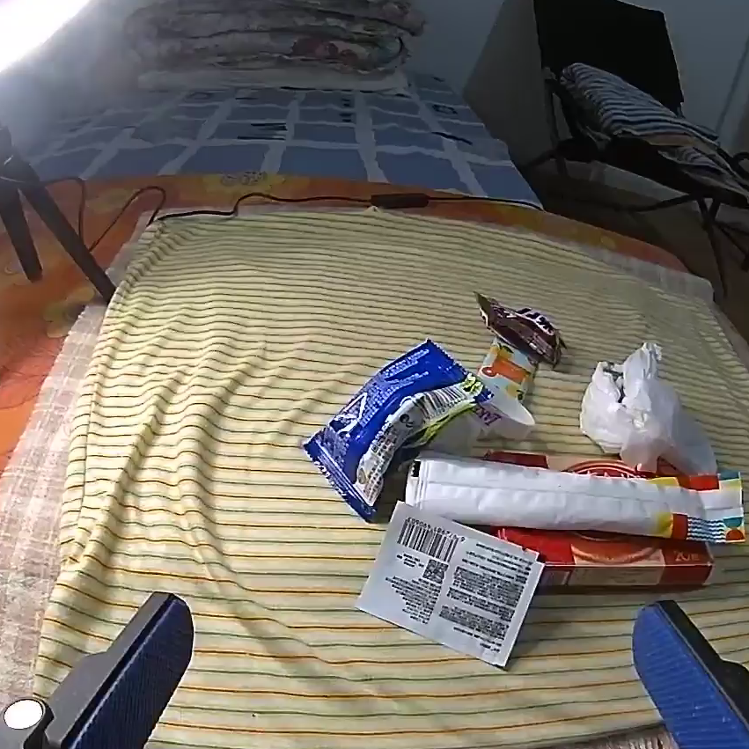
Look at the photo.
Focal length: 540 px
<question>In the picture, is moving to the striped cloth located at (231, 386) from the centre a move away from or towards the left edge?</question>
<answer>Towards</answer>
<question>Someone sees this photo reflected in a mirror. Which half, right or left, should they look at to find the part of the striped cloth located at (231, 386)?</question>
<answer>Right</answer>
